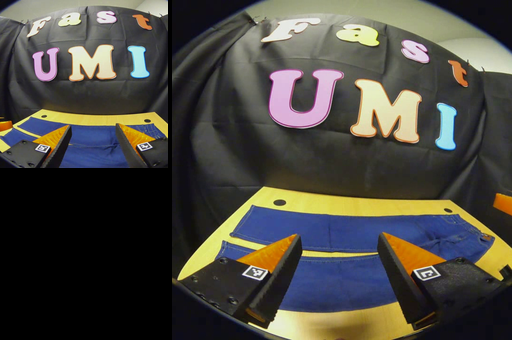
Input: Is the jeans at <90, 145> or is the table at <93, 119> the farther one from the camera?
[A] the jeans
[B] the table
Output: B
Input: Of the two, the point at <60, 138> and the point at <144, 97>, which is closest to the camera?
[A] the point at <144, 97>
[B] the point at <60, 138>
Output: B
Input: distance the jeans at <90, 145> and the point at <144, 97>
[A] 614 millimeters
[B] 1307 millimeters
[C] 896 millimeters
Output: A
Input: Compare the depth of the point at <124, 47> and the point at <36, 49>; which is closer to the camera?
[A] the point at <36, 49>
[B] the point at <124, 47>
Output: B
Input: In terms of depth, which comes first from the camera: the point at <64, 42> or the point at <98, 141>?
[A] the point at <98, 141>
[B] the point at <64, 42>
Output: A
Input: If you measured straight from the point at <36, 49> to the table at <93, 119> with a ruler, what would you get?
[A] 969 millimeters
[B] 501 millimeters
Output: A
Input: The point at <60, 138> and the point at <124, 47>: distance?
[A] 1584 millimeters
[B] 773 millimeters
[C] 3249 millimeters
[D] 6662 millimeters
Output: B
